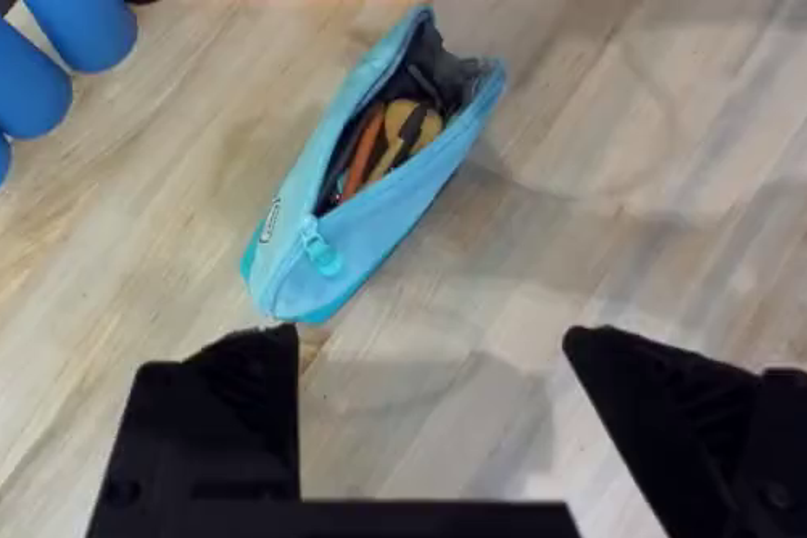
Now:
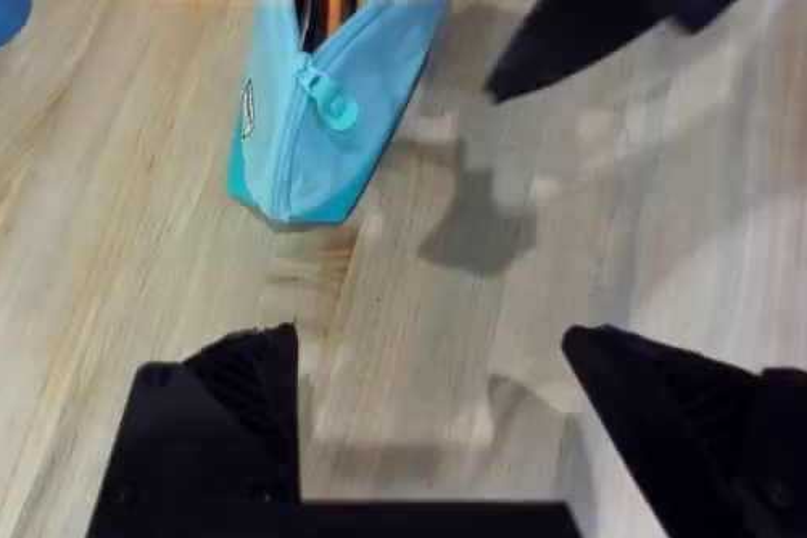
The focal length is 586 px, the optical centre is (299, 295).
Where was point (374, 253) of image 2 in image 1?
[335, 358]
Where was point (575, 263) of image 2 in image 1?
[487, 423]
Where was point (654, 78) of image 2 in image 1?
[621, 288]
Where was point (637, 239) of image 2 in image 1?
[544, 421]
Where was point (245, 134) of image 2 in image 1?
[262, 240]
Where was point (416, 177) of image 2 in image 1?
[391, 306]
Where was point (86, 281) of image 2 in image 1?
[112, 301]
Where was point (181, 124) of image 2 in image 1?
[223, 194]
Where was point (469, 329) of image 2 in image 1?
[385, 445]
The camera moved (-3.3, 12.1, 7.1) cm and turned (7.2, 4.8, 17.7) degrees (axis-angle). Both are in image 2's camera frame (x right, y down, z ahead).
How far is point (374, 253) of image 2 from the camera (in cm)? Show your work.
Same point in image 1: (335, 358)
Lens distortion: small
Without the rotation = (335, 358) rotated by (-7.2, -4.8, -17.7) degrees = (316, 426)
Disparity in y = 426 − 253 = 173 px
Pixels from centre = 426 − 295 = 131 px
Depth = (focal length × move down − pixels from centre × move ahead) / disparity = (586 × 12.1 − 131 × 7.1) / 173 = (7090.6 − 930.1) / 173 = 6160.5 / 173 = 35.6 cm
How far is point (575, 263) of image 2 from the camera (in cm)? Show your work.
Same point in image 1: (487, 423)
Lens distortion: small
Without the rotation = (487, 423) rotated by (-7.2, -4.8, -17.7) degrees = (481, 440)
Disparity in y = 440 − 263 = 177 px
Pixels from centre = 440 − 295 = 145 px
Depth = (focal length × move down − pixels from centre × move ahead) / disparity = (586 × 12.1 − 145 × 7.1) / 177 = (7090.6 − 1029.5) / 177 = 6061.1 / 177 = 34.2 cm
